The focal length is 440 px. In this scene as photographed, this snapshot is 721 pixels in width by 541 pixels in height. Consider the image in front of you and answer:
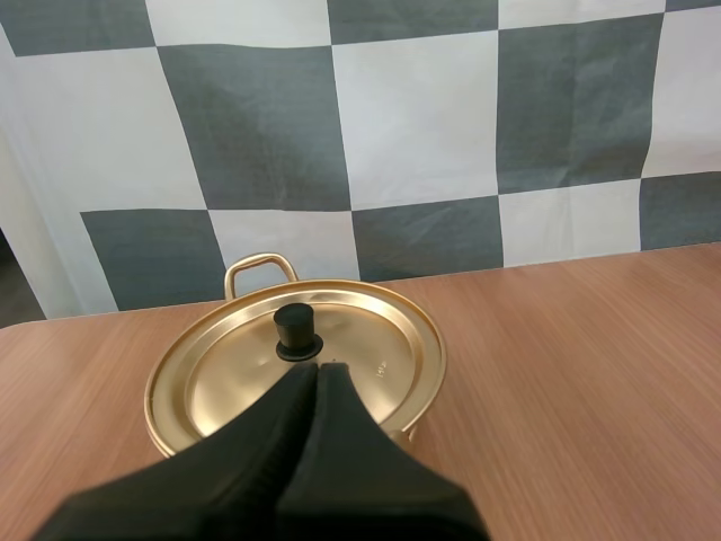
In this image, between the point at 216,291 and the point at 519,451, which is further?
the point at 216,291

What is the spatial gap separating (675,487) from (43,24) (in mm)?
600

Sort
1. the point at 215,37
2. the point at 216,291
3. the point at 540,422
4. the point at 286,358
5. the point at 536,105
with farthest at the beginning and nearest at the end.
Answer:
1. the point at 216,291
2. the point at 536,105
3. the point at 215,37
4. the point at 540,422
5. the point at 286,358

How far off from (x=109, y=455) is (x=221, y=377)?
0.349 ft

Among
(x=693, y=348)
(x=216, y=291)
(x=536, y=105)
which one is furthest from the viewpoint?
(x=216, y=291)

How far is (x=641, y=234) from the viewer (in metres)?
0.481

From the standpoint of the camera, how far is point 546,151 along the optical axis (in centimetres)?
45.1

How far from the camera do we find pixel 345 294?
0.314 meters

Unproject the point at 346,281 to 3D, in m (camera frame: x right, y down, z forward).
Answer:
(-0.016, 0.009, 0.322)

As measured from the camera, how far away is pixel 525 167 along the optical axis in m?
0.455

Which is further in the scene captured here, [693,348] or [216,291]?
[216,291]

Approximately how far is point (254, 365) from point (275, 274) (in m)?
0.225

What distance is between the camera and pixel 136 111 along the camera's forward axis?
1.391 ft

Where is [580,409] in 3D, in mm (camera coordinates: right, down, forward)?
(143, 95, 294)

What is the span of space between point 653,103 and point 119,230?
58.0 cm

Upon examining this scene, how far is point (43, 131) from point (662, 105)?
630mm

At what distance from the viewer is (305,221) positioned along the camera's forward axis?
0.456 m

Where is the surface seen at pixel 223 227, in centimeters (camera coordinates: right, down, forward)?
(-15.6, -4.6, 47.1)

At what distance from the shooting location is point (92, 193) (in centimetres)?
47.0

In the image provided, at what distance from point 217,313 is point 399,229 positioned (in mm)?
217

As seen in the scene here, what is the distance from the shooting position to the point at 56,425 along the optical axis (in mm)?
319

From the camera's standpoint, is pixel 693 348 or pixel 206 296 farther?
pixel 206 296

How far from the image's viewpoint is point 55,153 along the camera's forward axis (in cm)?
45.5
